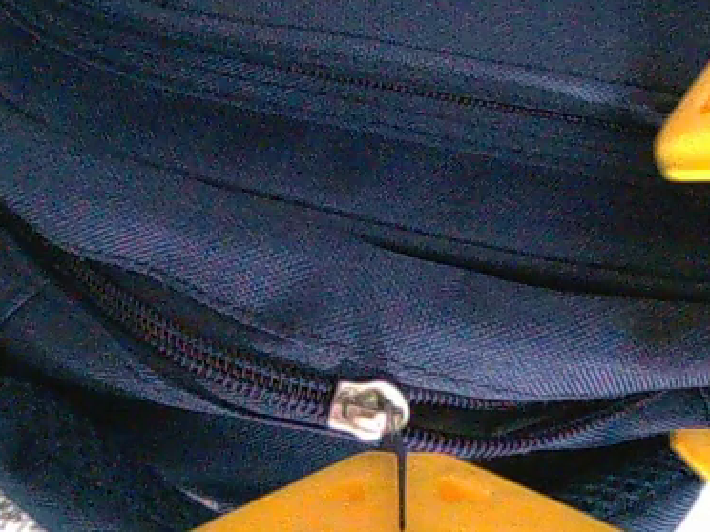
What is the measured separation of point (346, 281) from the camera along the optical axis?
12.4 cm

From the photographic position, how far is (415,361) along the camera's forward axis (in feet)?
0.40

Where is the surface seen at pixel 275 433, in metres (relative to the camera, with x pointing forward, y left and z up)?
(0.147, 0.015, -0.032)

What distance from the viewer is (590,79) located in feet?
0.45

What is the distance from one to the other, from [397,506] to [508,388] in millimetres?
54

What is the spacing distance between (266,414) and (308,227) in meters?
0.03

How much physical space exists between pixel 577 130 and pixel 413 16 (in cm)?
3.8

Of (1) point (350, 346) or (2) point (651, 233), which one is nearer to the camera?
(1) point (350, 346)

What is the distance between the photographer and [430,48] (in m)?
0.14

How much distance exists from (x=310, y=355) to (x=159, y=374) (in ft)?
0.09

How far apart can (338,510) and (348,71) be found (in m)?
0.08

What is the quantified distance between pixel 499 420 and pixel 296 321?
0.04 metres

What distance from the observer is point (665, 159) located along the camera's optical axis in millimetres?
132

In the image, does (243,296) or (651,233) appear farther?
(651,233)

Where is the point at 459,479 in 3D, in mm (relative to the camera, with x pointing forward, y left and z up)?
(83, -12, -23)

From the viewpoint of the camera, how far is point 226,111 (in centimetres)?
13.9

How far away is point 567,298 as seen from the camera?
0.430ft

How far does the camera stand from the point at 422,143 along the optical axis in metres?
0.14

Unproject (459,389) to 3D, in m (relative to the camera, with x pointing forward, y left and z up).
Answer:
(0.126, -0.018, -0.021)

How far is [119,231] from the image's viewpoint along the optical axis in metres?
0.12
